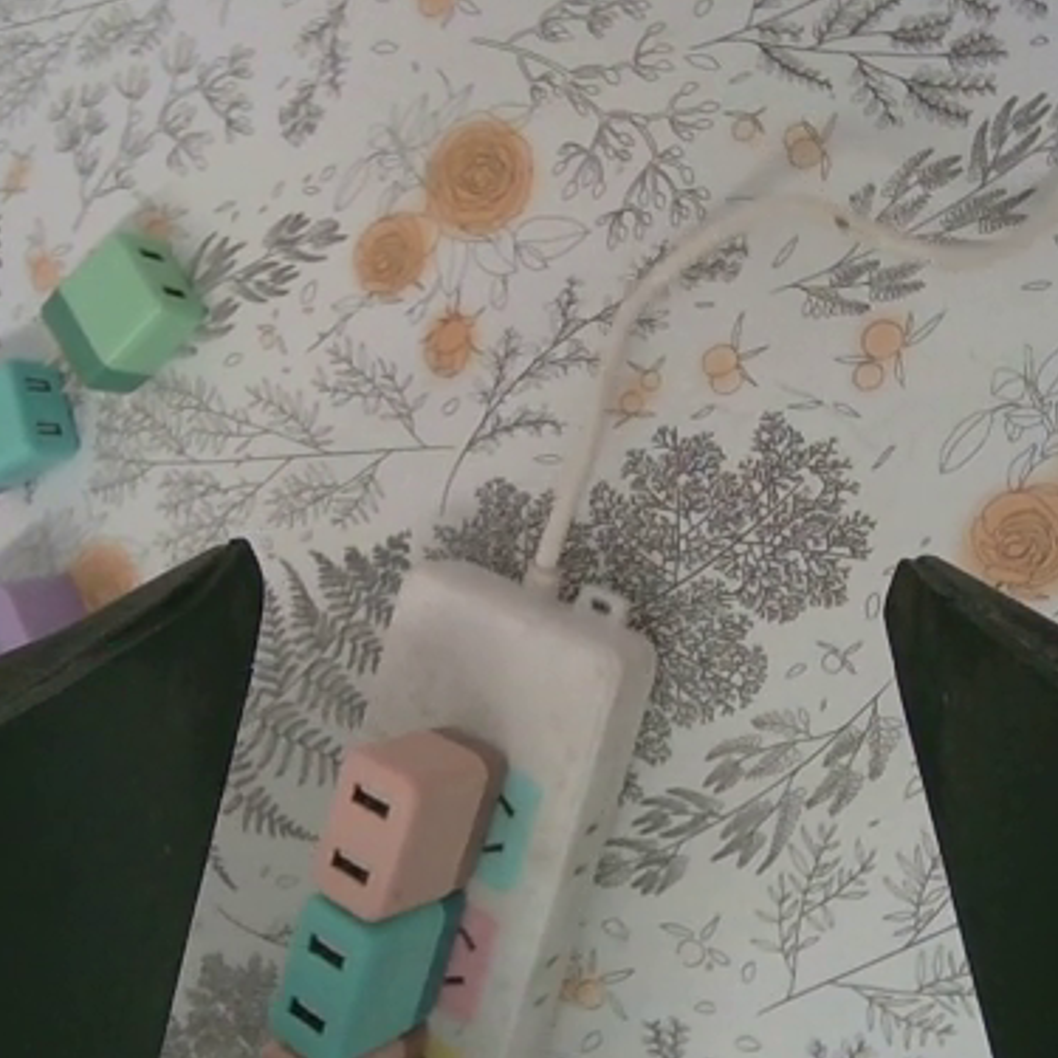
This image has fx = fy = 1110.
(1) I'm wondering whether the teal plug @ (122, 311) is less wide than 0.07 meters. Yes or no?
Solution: yes
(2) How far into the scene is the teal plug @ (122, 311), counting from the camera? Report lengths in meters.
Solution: Close to 0.389 meters.
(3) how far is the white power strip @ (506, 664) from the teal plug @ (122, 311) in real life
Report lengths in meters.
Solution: Estimated: 0.195 meters.
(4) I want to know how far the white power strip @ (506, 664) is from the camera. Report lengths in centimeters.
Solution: The depth is 30.6 centimeters.
